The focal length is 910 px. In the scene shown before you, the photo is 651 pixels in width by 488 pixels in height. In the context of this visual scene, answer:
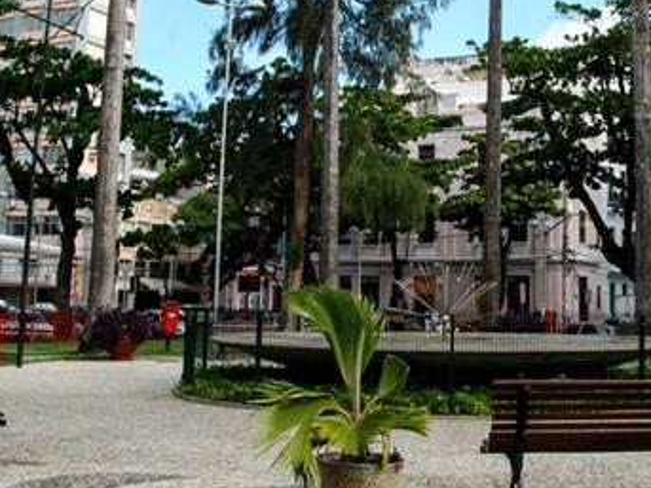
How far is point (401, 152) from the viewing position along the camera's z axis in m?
43.2

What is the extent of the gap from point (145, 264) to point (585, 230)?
32.6m

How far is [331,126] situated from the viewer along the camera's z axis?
22.7m

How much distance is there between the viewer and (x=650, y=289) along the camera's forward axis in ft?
65.8

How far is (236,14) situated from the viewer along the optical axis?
26.7m

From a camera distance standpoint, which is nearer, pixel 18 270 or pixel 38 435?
pixel 38 435

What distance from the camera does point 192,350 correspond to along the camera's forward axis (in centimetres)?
1444

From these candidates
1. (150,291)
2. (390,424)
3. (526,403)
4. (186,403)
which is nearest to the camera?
(390,424)

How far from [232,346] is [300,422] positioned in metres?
8.65

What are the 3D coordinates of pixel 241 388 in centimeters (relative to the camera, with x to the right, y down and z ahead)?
(-117, 204, 1307)

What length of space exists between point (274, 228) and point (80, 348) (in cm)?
1936

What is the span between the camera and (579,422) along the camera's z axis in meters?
6.25

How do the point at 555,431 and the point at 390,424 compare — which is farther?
the point at 555,431

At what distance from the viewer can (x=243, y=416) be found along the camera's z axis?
452 inches

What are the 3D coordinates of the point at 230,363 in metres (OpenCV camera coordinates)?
(-1.63, 2.08, 16.06)

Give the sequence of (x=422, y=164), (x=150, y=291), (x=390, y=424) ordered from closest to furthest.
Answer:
(x=390, y=424)
(x=422, y=164)
(x=150, y=291)

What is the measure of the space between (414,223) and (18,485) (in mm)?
31268

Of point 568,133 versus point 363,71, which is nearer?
point 363,71

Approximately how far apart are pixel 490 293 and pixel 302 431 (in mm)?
18850

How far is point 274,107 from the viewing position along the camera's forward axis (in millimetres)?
27027

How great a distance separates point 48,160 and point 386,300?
2792 centimetres

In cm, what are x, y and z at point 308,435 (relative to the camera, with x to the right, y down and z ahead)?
(-9, 106, 505)

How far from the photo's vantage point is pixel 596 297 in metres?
57.7
